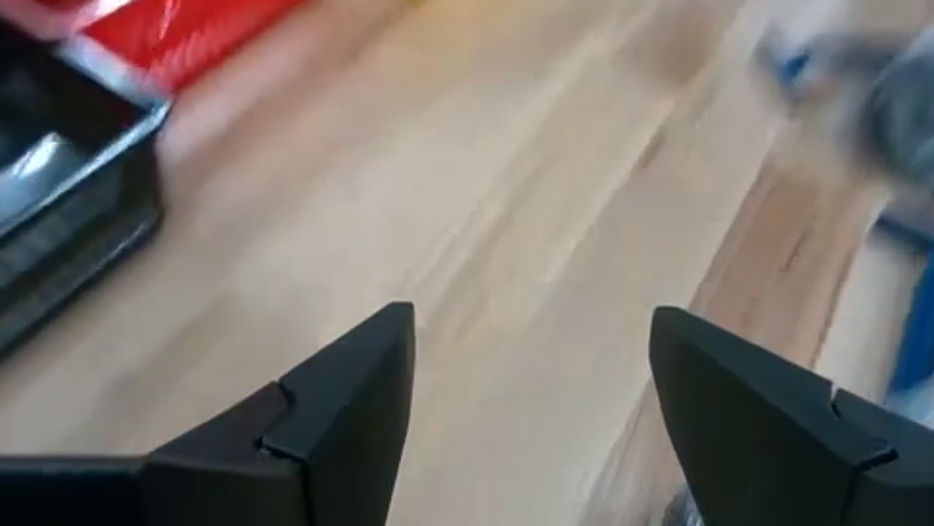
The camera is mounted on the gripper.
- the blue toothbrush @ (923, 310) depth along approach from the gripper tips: 9.0 centimeters.
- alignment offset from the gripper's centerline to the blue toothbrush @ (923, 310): Right: 14.0 centimeters, down: 3.9 centimeters.
